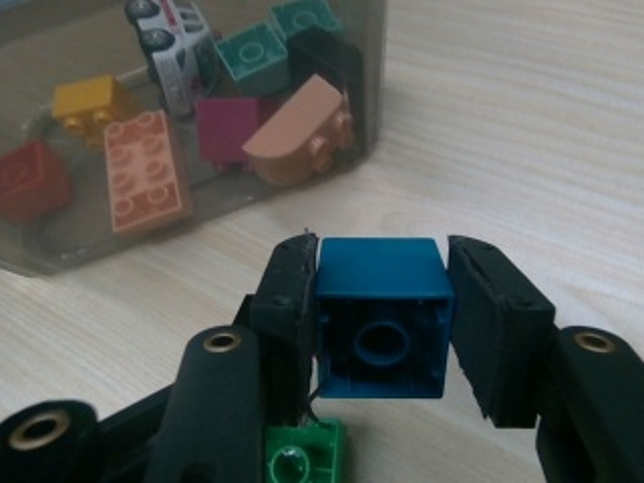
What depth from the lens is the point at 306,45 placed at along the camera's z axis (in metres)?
0.152

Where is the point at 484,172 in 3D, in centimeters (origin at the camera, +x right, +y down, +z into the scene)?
(7.8, -3.3, 20.6)

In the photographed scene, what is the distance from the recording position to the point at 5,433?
0.181ft

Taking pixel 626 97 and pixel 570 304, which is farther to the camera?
pixel 626 97

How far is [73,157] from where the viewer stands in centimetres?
15.5

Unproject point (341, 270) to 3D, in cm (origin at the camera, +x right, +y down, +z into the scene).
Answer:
(0.4, 0.6, 9.6)

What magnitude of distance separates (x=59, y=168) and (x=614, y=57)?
267 millimetres

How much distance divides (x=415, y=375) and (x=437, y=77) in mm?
192

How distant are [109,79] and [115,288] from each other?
0.116m

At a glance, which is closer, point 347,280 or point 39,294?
point 347,280

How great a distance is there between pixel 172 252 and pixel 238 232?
0.111 feet

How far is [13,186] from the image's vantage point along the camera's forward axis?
6.18 inches

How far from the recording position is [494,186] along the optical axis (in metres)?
0.202

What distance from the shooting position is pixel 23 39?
4.16 inches

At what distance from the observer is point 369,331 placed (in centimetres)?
9.5

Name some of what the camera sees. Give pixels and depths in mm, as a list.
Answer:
- square blue hard-plastic brick (383, 310): 91 mm

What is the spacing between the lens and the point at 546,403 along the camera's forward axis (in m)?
0.069

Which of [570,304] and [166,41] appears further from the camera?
[570,304]
